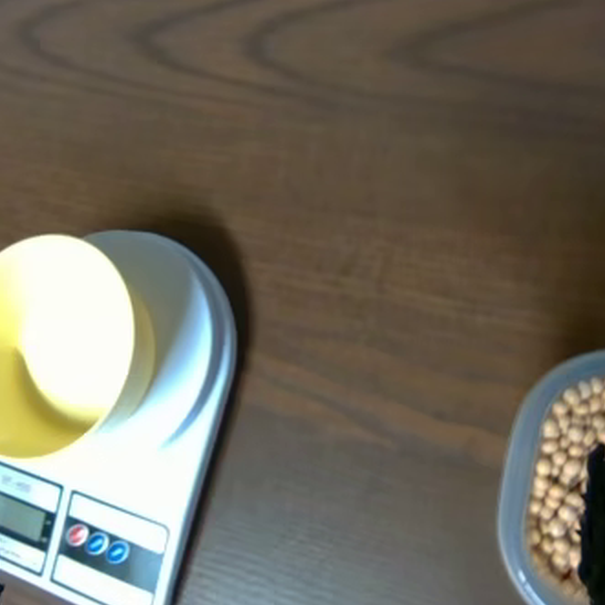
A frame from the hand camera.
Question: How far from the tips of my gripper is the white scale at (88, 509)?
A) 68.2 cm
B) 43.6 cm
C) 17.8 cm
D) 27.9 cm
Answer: D

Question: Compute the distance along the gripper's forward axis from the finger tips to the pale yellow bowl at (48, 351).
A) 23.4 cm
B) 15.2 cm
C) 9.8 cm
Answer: A

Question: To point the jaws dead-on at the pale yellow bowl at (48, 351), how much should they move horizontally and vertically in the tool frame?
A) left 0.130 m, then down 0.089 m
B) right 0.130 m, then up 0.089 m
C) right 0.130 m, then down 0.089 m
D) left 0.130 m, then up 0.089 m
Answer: A

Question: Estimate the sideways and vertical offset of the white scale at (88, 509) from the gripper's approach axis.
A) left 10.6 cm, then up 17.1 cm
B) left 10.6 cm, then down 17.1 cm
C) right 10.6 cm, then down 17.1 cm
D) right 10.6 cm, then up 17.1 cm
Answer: B

